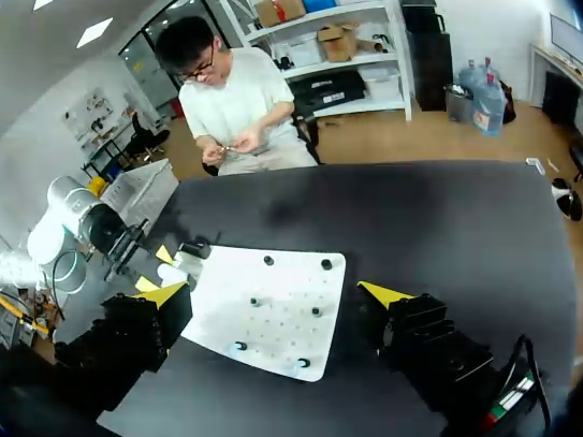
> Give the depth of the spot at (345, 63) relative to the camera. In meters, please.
About 1.39 metres.
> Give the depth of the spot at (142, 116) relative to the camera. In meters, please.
About 3.73 metres.
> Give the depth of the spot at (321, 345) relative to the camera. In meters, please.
About 0.22 metres.
